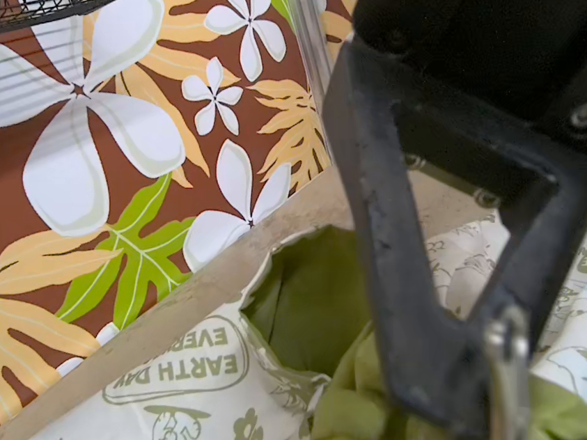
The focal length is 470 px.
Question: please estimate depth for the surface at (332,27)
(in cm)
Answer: About 73.0 centimetres.

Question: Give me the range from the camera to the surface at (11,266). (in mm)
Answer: About 445 millimetres.

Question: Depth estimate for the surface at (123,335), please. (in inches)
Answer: About 18.3 inches.

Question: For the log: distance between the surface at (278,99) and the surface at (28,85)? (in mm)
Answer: About 346 millimetres.

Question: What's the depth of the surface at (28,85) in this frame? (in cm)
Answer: About 45.3 centimetres.

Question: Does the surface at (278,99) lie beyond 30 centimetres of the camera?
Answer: Yes.

